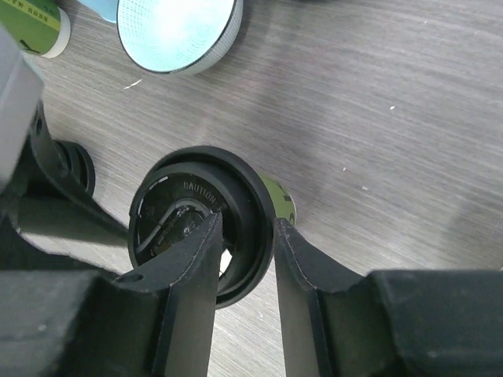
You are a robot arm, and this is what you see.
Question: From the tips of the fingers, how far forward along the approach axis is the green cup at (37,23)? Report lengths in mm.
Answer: 260 millimetres

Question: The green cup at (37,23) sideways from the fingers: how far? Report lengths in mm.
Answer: 228 millimetres to the left

